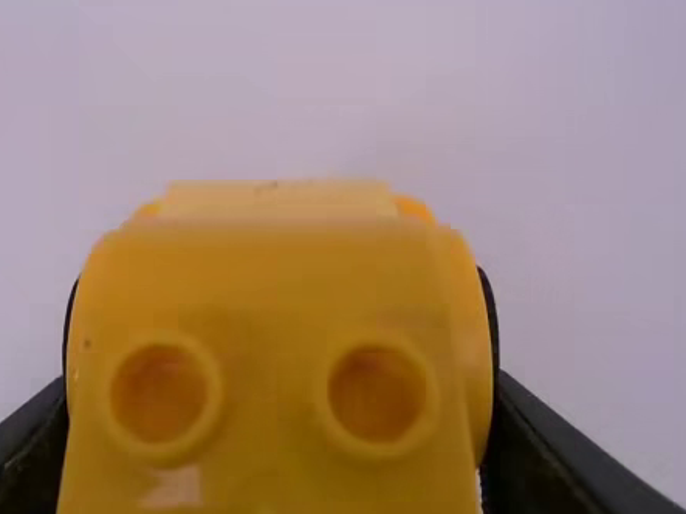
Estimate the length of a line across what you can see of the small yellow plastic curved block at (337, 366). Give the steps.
True size ≈ 5.0 cm
Edge pixels: (67, 366), (490, 366)
Size in pixels = 490 - 67 = 423 px
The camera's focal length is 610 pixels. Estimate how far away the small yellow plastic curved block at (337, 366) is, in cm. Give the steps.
Depth = focal length × true size / size in pixels = 610 × 5.0 / 423 = 7.2 cm
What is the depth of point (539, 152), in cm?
20.5
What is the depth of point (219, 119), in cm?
18.5
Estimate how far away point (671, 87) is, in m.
0.224
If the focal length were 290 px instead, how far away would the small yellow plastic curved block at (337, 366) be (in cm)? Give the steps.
Depth = focal length × true size / size in pixels = 290 × 5.0 / 423 = 3.4 cm
